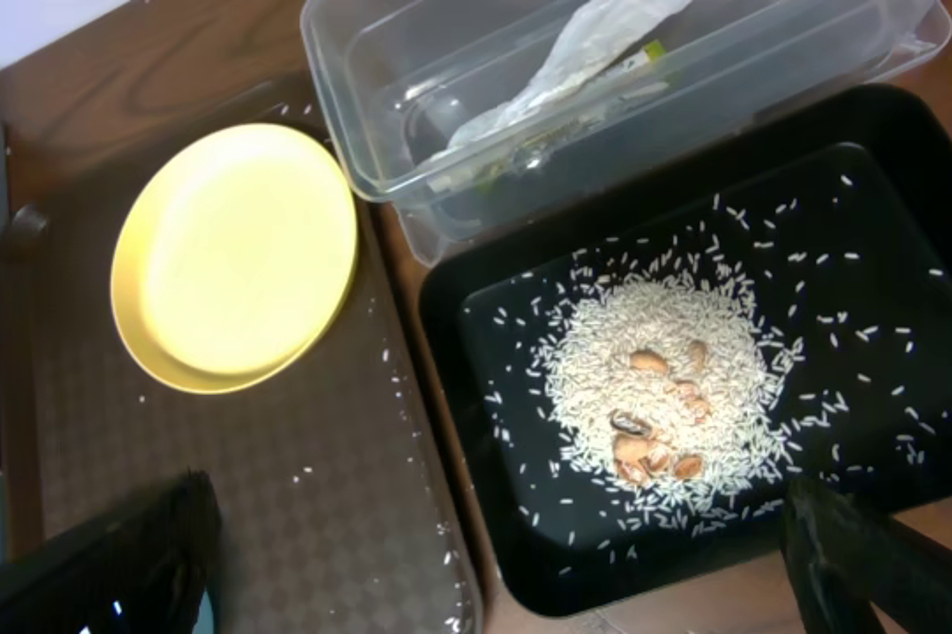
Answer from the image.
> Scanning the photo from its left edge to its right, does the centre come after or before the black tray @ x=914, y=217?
Before.
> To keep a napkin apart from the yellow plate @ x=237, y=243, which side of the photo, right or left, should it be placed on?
Right.
